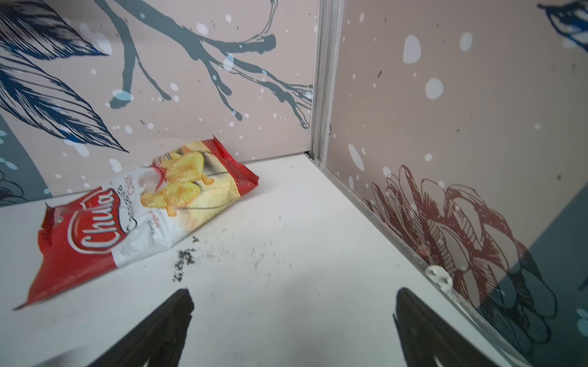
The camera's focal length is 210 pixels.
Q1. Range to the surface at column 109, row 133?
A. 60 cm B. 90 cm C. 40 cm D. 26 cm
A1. C.

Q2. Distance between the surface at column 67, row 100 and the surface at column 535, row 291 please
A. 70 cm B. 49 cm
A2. A.

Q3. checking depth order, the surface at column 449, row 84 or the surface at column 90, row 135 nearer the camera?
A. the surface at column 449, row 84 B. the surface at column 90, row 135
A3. A.

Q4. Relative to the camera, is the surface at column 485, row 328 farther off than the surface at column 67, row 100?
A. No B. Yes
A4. A.

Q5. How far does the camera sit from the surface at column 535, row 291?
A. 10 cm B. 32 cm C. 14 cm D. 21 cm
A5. D.

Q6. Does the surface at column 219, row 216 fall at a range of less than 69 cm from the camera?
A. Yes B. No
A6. A.

